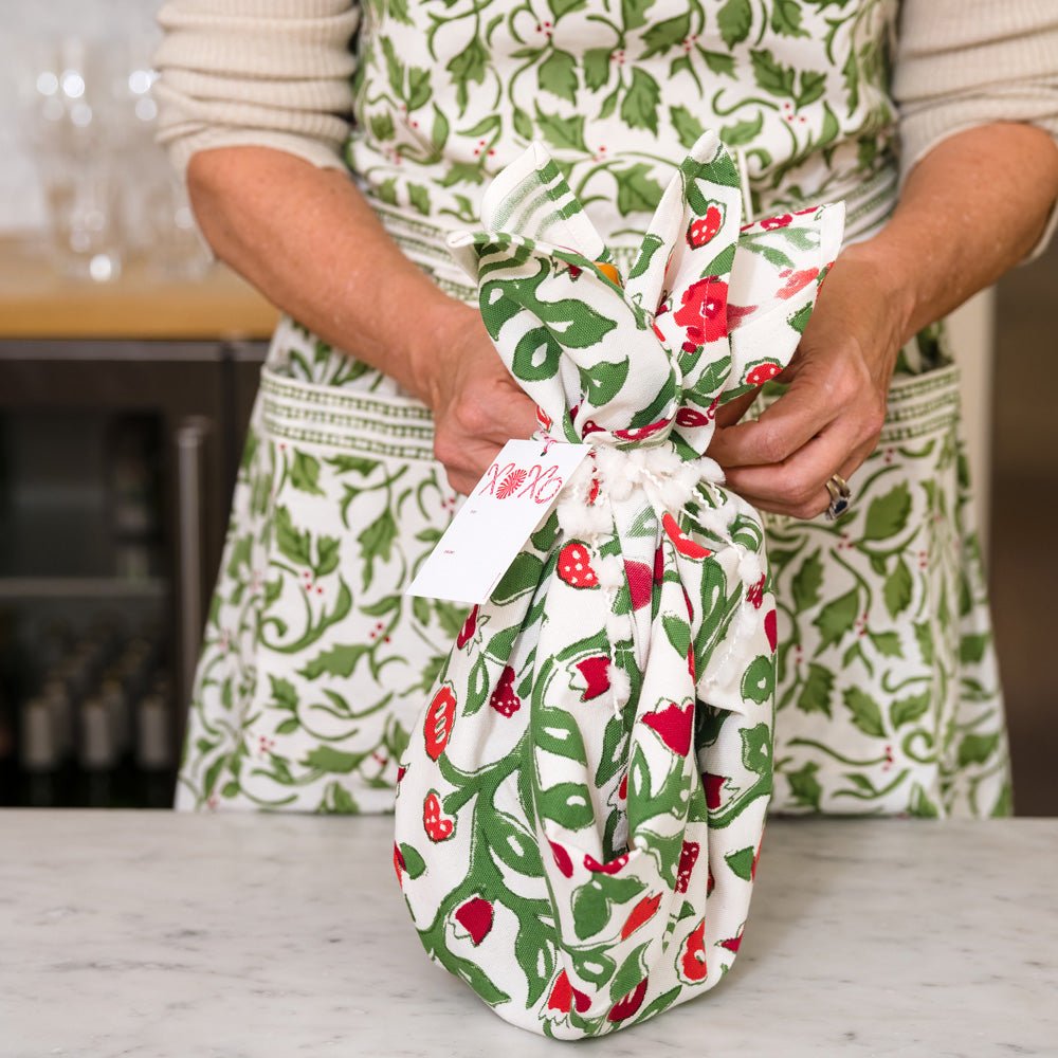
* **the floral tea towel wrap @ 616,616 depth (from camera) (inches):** 36
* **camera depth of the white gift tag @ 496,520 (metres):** 0.93
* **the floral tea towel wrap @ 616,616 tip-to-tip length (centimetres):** 37
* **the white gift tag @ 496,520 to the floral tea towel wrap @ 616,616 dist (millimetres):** 63
